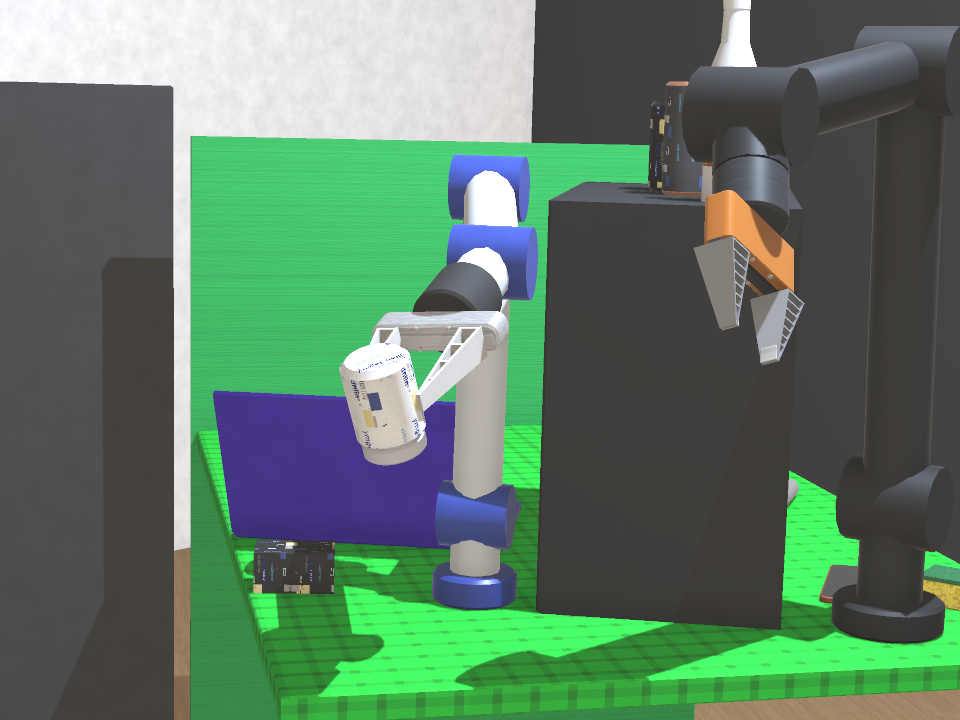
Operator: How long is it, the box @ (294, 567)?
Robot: 0.09 meters.
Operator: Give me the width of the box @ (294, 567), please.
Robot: 0.06 meters.
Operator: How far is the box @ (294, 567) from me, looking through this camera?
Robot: 2.01 meters.
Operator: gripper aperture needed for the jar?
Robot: 0.06 meters.
